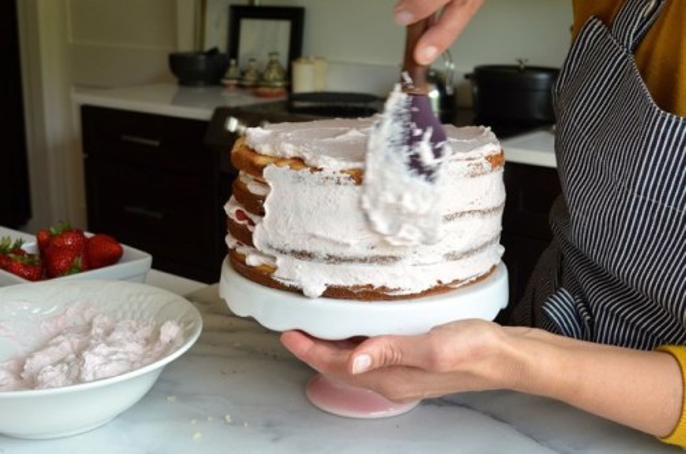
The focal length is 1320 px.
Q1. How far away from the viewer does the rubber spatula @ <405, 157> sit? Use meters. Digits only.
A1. 1.16

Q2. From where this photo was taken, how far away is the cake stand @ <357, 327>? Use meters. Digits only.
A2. 1.21

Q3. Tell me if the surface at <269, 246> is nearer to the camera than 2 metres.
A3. Yes.

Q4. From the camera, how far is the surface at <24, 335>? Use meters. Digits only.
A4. 1.30

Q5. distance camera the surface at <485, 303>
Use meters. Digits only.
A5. 1.25

